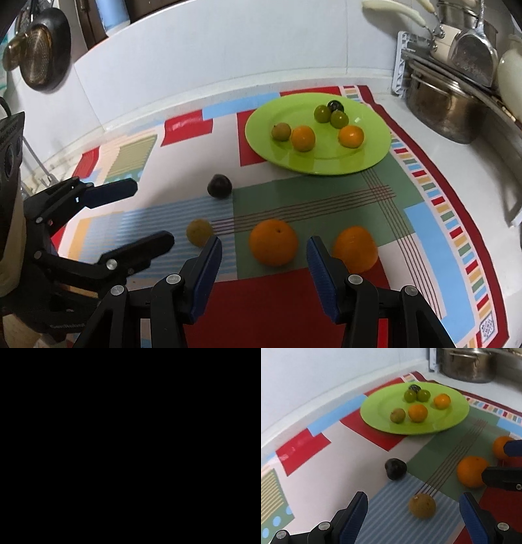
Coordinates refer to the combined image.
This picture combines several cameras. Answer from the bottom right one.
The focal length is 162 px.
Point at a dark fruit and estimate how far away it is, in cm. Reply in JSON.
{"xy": [395, 468], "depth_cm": 19.6}
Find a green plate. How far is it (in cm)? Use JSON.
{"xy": [375, 410], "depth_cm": 31.4}
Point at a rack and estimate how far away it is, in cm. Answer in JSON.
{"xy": [491, 350], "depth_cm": 34.9}
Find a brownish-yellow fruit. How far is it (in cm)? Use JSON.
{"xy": [422, 506], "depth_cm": 15.8}
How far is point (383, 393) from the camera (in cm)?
36.5
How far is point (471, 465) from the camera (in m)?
0.18
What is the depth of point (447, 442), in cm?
25.5
